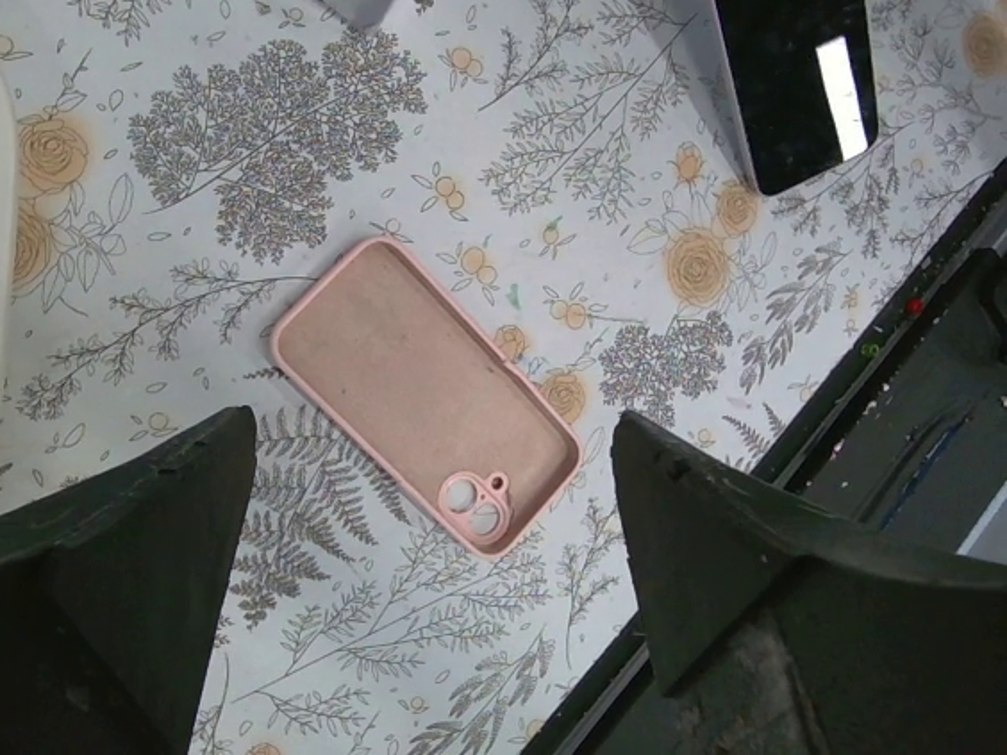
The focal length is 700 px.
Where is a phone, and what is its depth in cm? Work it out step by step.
Location: (798, 50)
Edges: (725, 54), (866, 23)
Size in pixels = sqrt((866 - 725)^2 + (54 - 23)^2) = 144 px
True size: about 7.3 cm
Distance from the camera = focal length * true size / size in pixels = 700 * 7.3 / 144 = 35.5 cm
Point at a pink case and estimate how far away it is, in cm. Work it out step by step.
Location: (377, 345)
Edges: (316, 282), (541, 507)
Size in pixels = sqrt((541 - 316)^2 + (507 - 282)^2) = 318 px
True size: about 15.3 cm
Distance from the camera = focal length * true size / size in pixels = 700 * 15.3 / 318 = 33.7 cm
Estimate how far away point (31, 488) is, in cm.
27.4
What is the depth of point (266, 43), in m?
0.297
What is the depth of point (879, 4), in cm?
40.5
